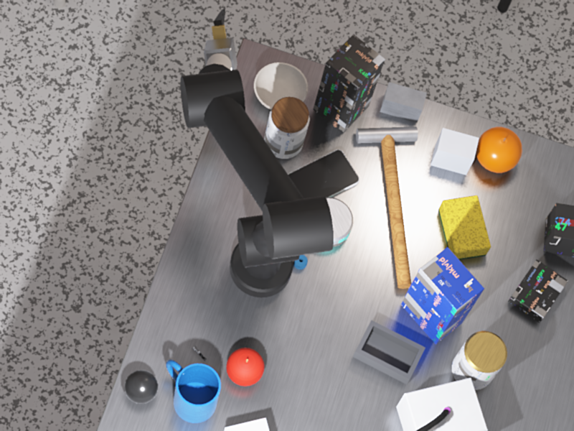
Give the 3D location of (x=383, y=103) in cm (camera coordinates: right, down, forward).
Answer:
(17.6, -20.4, 295.1)

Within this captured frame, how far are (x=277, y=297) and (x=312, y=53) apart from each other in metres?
1.32

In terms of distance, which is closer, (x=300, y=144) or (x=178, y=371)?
(x=178, y=371)

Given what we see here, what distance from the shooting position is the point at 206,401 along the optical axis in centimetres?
273.4

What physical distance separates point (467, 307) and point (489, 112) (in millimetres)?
1379

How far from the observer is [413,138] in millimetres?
2948

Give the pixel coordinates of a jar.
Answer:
(287, 127)

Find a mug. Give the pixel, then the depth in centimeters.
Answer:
(194, 391), 273.8 centimeters

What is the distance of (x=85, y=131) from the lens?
3.88m

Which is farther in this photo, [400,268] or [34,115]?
[34,115]

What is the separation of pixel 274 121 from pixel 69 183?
1120mm

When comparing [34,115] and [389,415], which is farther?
[34,115]

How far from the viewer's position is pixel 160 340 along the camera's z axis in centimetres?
277.0

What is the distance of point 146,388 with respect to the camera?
2.68 meters

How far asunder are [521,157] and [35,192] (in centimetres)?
131.7

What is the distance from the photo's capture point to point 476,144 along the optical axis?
2902 millimetres

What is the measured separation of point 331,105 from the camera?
2.90 meters

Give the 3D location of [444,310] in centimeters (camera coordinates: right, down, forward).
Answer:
(26.3, 15.9, 269.7)

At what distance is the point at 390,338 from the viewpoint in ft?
9.20
